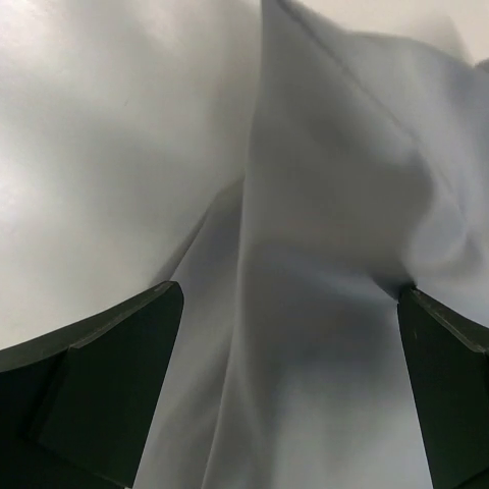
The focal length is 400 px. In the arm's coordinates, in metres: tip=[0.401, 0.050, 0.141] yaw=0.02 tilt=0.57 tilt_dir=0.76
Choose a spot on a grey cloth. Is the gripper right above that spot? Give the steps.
Grey cloth: pixel (406, 163)
Where the gripper would land: (270, 269)
Error right in the image ≈ 0.061 m
Error up in the image ≈ 0.037 m
Image right, in the arm's axes = (cos(yaw), sin(yaw)) = (cos(0.02), sin(0.02)) = (1.000, 0.020)
Image up, in the arm's axes = (-sin(yaw), cos(yaw)) = (-0.020, 1.000)
Move = error right × image right + error up × image up = 0.061 × (1.000, 0.020) + 0.037 × (-0.020, 1.000) = (0.060, 0.038) m
New position = tip + move = (0.401, 0.050) + (0.060, 0.038) = (0.461, 0.088) m
Length of the move = √(0.060² + 0.038²) = 0.071 m
Lined up (within 0.02 m)? 0.071 ≥ 0.02, so no
